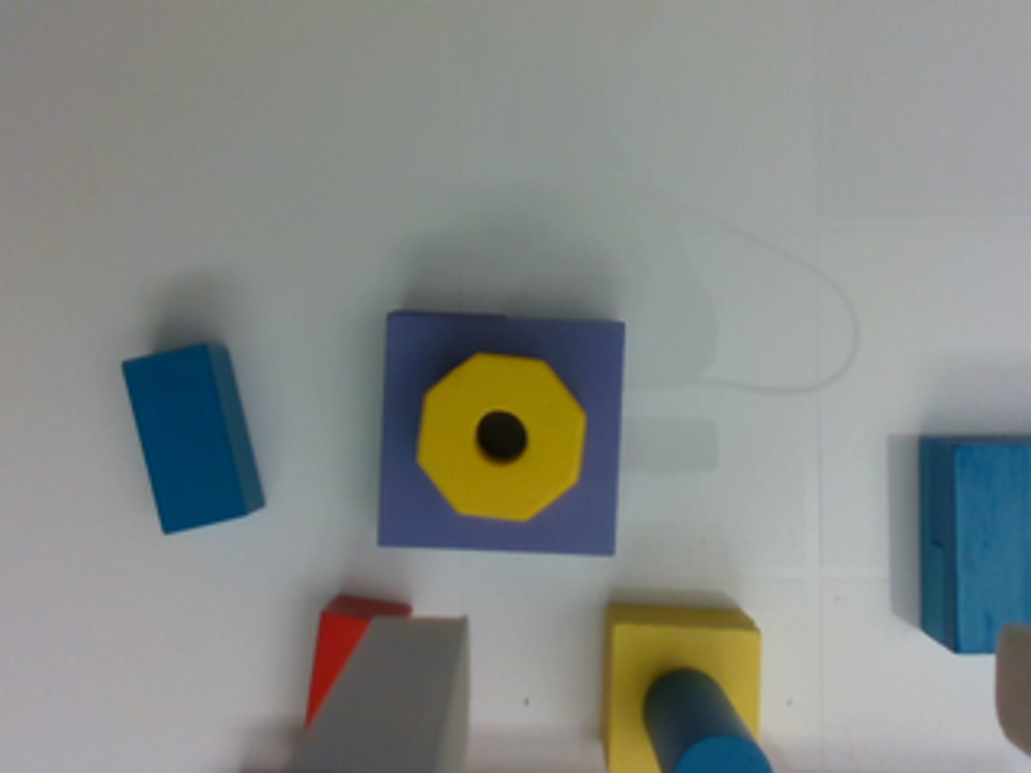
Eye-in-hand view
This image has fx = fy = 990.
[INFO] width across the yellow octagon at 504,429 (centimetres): 4.8
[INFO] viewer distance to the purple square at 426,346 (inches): 13.1
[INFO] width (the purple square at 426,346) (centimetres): 7.8
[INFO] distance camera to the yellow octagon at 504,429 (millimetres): 321
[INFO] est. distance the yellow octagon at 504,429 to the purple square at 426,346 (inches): 1.6
